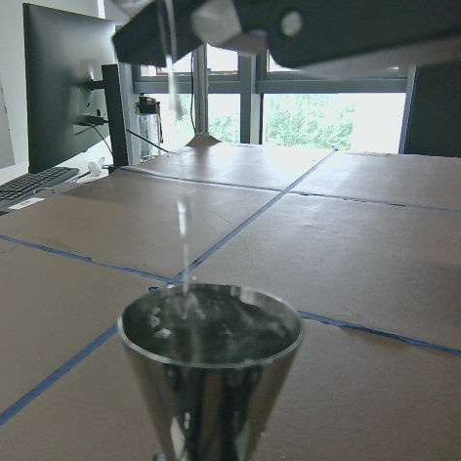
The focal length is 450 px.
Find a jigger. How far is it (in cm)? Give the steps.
Position in the image: (212, 349)
Edge pixels: (136, 376), (285, 376)
Size in pixels = 285 - 136 = 149 px
Physical size ~ 4.2 cm
Distance = focal length * physical size / size in pixels = 450 * 4.2 / 149 = 12.7 cm
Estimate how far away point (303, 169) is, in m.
1.005
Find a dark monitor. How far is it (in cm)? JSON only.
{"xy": [68, 44], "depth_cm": 98.8}
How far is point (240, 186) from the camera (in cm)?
91.0
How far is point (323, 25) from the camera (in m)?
0.088
